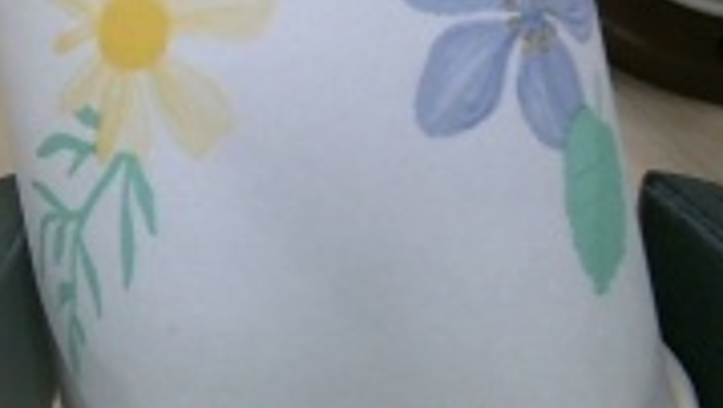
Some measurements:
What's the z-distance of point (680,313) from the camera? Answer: 78 mm
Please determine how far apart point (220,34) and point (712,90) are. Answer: 173 mm
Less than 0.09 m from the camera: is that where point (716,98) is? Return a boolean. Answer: false
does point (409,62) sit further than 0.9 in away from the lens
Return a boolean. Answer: true
